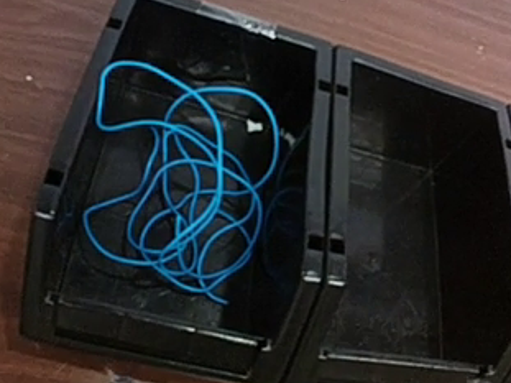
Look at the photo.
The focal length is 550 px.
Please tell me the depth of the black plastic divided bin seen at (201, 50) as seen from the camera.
30.2 centimeters

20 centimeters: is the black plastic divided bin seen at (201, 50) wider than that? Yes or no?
no

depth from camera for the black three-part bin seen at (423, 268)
33.9 centimeters

